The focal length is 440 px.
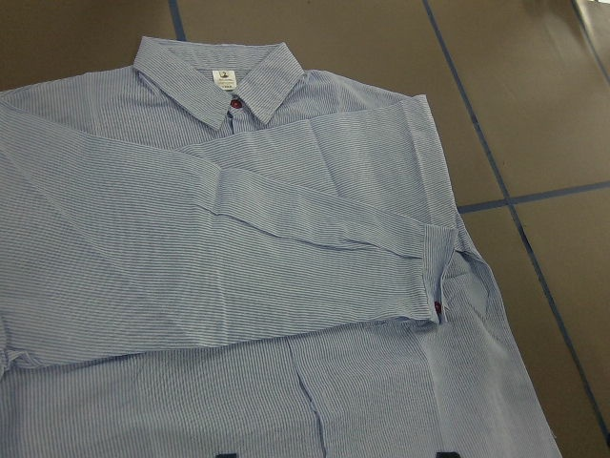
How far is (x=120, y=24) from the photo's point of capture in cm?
47.4

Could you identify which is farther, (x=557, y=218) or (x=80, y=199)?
(x=557, y=218)

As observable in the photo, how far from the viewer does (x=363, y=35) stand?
61.8 centimetres

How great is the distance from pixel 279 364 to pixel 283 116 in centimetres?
27.4

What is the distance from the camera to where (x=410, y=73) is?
62.7cm

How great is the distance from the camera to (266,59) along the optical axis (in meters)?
0.522

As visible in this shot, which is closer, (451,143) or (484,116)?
(451,143)

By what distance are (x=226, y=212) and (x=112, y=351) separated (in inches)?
6.36

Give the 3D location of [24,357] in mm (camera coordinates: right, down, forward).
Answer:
(-213, 95, 334)

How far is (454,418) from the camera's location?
464 mm

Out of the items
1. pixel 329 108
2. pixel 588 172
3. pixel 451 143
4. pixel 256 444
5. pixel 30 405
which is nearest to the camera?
pixel 30 405

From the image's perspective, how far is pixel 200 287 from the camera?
40.3 centimetres

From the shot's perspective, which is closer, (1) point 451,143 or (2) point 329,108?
(2) point 329,108

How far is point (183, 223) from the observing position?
16.48 inches

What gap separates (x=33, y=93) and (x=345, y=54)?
370 mm

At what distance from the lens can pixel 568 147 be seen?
71.3 cm

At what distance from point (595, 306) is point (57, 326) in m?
0.647

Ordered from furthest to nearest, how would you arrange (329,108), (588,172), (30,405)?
1. (588,172)
2. (329,108)
3. (30,405)

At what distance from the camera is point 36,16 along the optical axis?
0.440 meters

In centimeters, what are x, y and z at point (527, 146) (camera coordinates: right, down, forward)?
(33.7, -12.9, 67.2)

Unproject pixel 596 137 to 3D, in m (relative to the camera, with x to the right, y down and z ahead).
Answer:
(0.496, -0.160, 0.754)

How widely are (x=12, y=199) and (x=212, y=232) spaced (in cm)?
16.8

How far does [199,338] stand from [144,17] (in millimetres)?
355
